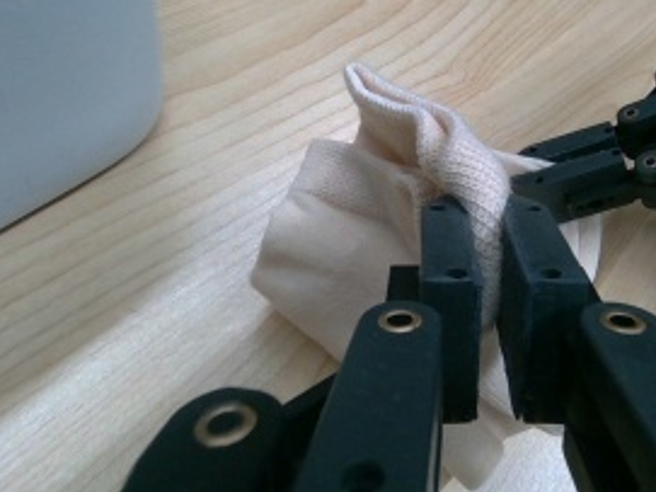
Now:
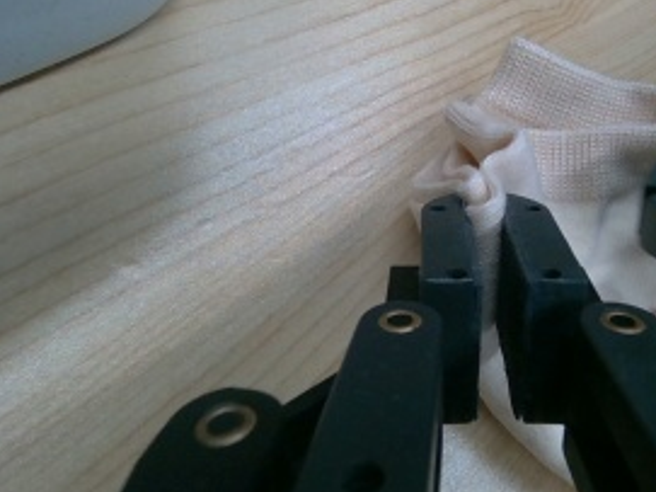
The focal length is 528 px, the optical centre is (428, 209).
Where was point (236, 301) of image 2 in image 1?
[208, 331]
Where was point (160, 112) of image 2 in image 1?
[150, 207]
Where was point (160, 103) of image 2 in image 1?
[150, 201]
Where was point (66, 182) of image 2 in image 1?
[88, 263]
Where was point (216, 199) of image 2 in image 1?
[192, 263]
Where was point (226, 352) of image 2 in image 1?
[202, 367]
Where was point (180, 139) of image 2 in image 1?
[165, 224]
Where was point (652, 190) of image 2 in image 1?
moved
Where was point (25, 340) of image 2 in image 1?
[65, 369]
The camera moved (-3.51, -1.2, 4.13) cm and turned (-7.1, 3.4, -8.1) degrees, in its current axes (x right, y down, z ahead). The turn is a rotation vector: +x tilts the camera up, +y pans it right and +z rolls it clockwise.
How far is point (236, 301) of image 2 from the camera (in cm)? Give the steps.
In image 1: (208, 331)
Lens distortion: small
Corrected for the turn = (208, 331) rotated by (7.1, -3.4, 8.1) degrees = (164, 232)
Shift in x = 164 - 236 = -72 px
Pixels from centre = 164 - 428 = -264 px
Depth = (focal length × move right - pixels from centre × move ahead) / shift = (528 × (-3.51) - (-264) × 4.13) / (-72) = (-1853.28 - (-1090.32)) / (-72) = -762.96 / (-72) = 10.6 cm
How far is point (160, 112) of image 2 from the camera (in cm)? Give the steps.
In image 1: (150, 207)
Lens distortion: small
Corrected for the turn = (150, 207) rotated by (7.1, -3.4, 8.1) degrees = (113, 97)
Shift in x = 113 - 160 = -47 px
Pixels from centre = 113 - 428 = -315 px
Depth = (focal length × move right - pixels from centre × move ahead) / shift = (528 × (-3.51) - (-315) × 4.13) / (-47) = (-1853.28 - (-1300.95)) / (-47) = -552.33 / (-47) = 11.8 cm
